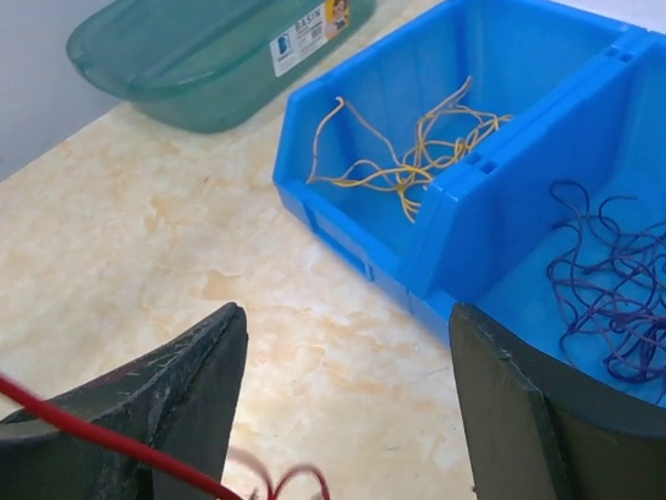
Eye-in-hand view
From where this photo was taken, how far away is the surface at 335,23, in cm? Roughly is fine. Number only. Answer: 59
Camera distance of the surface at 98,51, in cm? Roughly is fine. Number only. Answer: 60
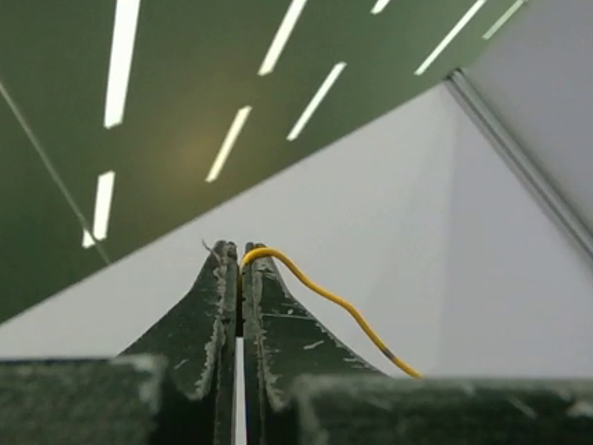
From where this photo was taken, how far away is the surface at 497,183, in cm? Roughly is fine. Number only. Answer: 100
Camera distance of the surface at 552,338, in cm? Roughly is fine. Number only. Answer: 93
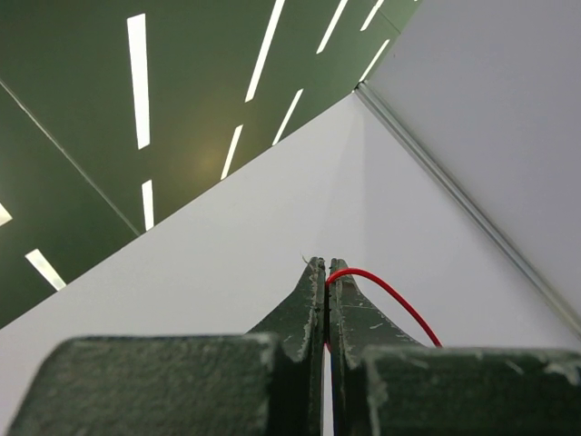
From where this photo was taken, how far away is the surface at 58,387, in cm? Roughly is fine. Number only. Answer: 3
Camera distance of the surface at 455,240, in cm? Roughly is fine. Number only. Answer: 97
